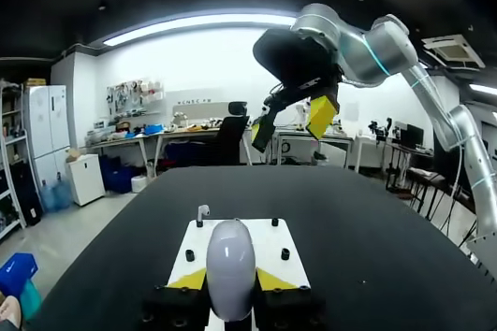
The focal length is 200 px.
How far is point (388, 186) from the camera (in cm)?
233.6
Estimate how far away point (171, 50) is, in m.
2.473
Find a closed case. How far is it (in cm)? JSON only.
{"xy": [230, 266], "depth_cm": 8.1}
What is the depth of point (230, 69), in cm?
259.4
